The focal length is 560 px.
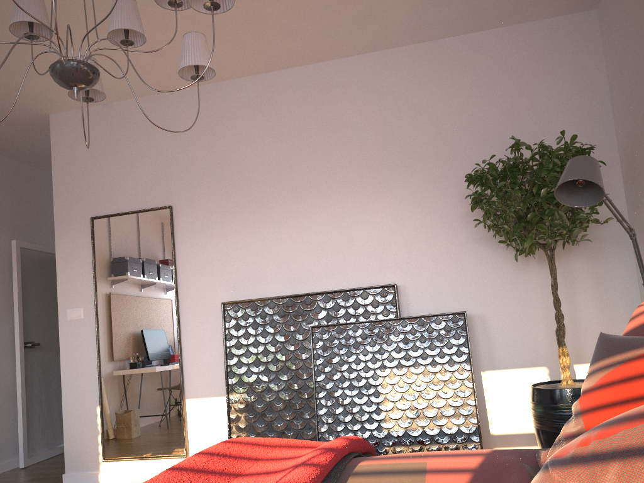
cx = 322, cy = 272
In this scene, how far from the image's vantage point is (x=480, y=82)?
3.80 meters

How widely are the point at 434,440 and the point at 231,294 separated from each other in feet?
5.68

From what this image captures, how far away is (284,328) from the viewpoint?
12.7 ft

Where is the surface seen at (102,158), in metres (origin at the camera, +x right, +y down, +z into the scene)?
(-1.72, -0.89, 4.37)

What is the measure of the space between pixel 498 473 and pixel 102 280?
352 centimetres

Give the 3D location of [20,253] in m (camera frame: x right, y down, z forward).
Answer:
(-2.84, -0.17, 5.24)

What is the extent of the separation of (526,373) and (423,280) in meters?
0.89

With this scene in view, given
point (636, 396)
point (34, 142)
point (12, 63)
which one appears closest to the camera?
point (636, 396)

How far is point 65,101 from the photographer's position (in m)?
4.31

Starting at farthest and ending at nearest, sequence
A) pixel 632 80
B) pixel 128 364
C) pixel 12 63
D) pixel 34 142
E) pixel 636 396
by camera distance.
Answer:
pixel 34 142 > pixel 128 364 > pixel 12 63 > pixel 632 80 > pixel 636 396

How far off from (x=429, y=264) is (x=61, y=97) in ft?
9.94

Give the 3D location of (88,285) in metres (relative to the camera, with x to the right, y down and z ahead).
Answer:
(-1.80, 0.10, 4.31)

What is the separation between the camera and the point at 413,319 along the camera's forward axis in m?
3.61

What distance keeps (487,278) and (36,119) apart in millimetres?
3787

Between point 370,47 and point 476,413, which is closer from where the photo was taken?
point 476,413

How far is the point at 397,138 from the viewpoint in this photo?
12.8 feet

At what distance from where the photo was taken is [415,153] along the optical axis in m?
3.86

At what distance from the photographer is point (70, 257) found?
4364mm

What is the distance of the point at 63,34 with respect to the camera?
134 inches

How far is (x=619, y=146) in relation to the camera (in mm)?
3541

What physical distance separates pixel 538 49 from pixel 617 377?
292 centimetres

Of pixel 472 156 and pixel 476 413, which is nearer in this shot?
pixel 476 413
